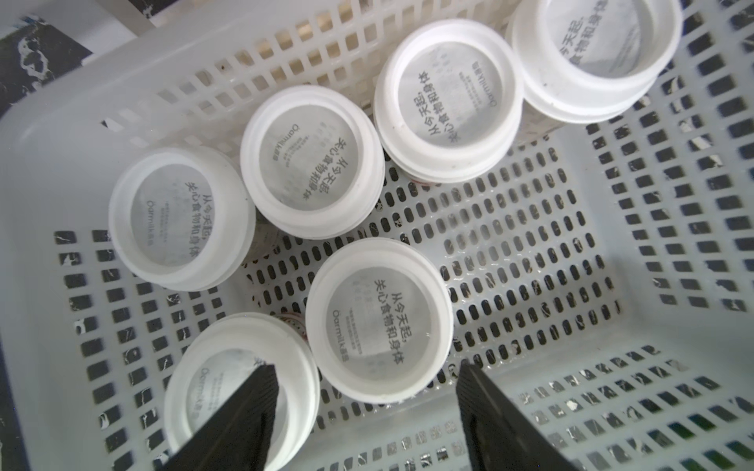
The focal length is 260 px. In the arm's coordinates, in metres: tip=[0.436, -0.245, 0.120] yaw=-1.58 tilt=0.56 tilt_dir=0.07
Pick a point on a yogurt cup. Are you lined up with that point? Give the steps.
Yogurt cup: at (378, 306)
Where the gripper would land: (372, 352)
Gap right in the image ≈ 0.003 m
Gap up in the image ≈ 0.019 m
Image right, in the arm's axes = (cos(yaw), sin(yaw)) = (cos(-1.58), sin(-1.58)) = (-0.009, -1.000)
Image up, in the arm's axes = (-sin(yaw), cos(yaw)) = (1.000, -0.009)
Move = gap right · image right + gap up · image up = 0.003 · (-0.009, -1.000) + 0.019 · (1.000, -0.009) = (0.019, -0.003) m
Target = tip + move = (0.436, -0.245) + (0.019, -0.003) = (0.455, -0.248) m
Length of the move = √(0.019² + (-0.003)²) = 0.019 m
Lined up (within 0.02 m)? 0.019 < 0.02, so yes
